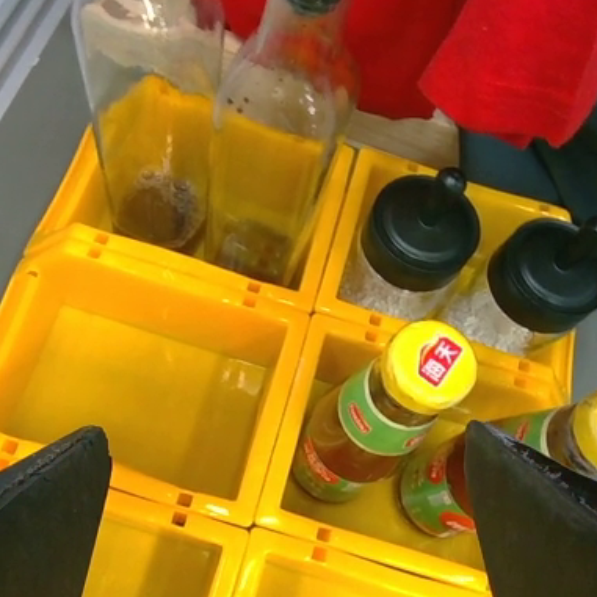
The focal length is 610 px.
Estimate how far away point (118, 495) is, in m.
0.29
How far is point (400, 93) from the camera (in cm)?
36.9
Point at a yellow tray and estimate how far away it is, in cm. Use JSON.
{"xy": [138, 350], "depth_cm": 39.8}
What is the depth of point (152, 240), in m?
0.38
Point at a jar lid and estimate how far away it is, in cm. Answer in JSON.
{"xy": [420, 232], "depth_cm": 32.6}
